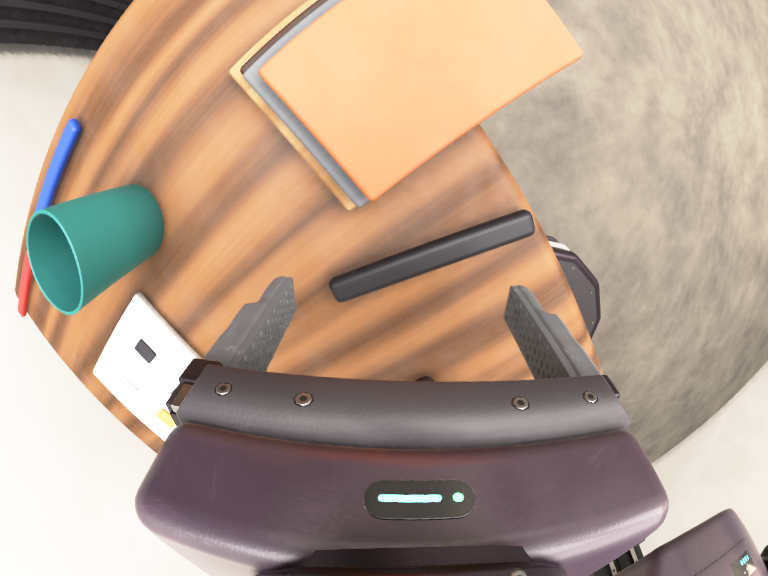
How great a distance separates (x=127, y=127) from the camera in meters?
0.17

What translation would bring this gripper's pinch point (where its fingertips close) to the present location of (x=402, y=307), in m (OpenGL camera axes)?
(0.004, -0.008, -0.061)

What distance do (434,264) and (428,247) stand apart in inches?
0.45

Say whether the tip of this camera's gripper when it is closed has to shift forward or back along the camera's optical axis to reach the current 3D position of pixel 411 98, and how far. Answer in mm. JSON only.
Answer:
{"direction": "back", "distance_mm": 35}

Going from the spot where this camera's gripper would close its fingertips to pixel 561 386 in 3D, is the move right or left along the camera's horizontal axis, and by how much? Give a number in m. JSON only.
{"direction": "right", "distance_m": 0.037}

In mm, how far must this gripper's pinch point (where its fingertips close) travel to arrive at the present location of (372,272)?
44

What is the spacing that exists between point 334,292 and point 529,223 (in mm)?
132

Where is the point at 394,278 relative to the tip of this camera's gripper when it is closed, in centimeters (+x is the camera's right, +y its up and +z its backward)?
(-0.3, 1.1, -3.9)

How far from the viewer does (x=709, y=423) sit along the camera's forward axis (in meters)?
1.55

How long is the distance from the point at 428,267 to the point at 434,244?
15mm

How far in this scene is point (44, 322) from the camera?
0.26 m

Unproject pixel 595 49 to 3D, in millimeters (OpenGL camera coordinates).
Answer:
(726, 819, -725)

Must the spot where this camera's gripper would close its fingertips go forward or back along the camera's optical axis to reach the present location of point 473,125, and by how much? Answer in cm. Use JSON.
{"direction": "back", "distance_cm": 3.0}

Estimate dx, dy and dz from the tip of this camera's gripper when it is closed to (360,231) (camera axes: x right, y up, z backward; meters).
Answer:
(-0.024, 0.041, -0.039)

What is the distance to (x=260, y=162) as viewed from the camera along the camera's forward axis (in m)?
0.18

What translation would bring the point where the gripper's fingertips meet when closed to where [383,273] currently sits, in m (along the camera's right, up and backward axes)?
(-0.009, 0.014, -0.038)

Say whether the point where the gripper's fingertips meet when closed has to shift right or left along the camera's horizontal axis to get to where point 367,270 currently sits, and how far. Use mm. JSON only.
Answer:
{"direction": "left", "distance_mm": 19}

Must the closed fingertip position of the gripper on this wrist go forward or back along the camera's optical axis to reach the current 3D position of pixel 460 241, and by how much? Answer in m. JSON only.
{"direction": "forward", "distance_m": 0.027}

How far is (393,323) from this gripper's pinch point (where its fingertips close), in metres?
0.07

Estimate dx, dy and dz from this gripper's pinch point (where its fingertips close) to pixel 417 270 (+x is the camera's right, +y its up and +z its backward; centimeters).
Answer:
(1.2, 1.6, -3.6)
